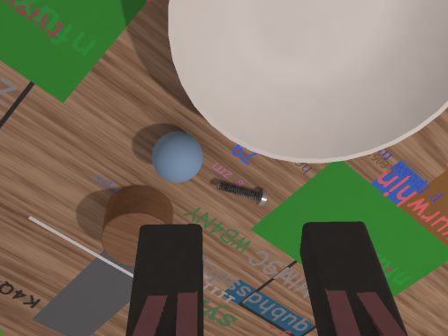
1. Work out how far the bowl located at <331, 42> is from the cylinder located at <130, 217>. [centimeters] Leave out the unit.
16
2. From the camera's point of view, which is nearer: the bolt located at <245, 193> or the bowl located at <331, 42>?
bowl
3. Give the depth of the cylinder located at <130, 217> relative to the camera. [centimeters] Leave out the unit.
35
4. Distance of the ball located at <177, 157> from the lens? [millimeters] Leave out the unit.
329
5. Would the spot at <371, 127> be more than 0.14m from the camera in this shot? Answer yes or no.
yes
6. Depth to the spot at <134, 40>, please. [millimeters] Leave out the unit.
316
